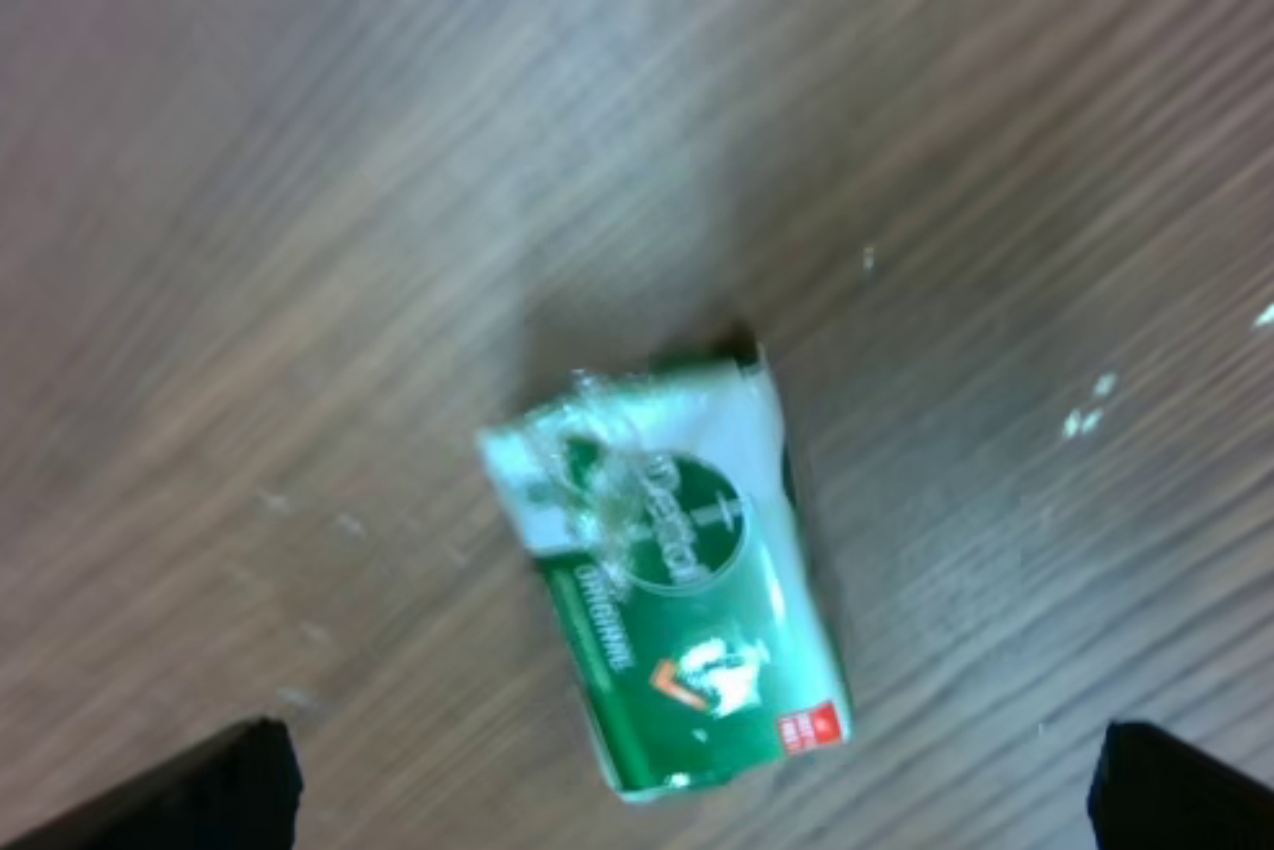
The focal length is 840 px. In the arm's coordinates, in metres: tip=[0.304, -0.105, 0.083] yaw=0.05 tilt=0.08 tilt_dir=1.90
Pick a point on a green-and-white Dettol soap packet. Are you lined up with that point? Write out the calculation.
Green-and-white Dettol soap packet: at (634, 468)
Spot straight below the gripper: (691, 528)
Gap right in the image ≈ -0.010 m
Gap up in the image ≈ 0.012 m
Image right, in the arm's axes = (cos(yaw), sin(yaw)) = (cos(0.05), sin(0.05)) = (0.999, 0.050)
Image up, in the arm's axes = (-sin(yaw), cos(yaw)) = (-0.050, 0.999)
Move = gap right × image right + gap up × image up = -0.010 × (0.999, 0.050) + 0.012 × (-0.050, 0.999) = (-0.011, 0.011) m
Target = tip + move = (0.304, -0.105) + (-0.011, 0.011) = (0.293, -0.094) m
Distance to move = √((-0.011)² + 0.011²) = 0.016 m
Lined up (within 0.02 m)? 0.016 < 0.02, so yes
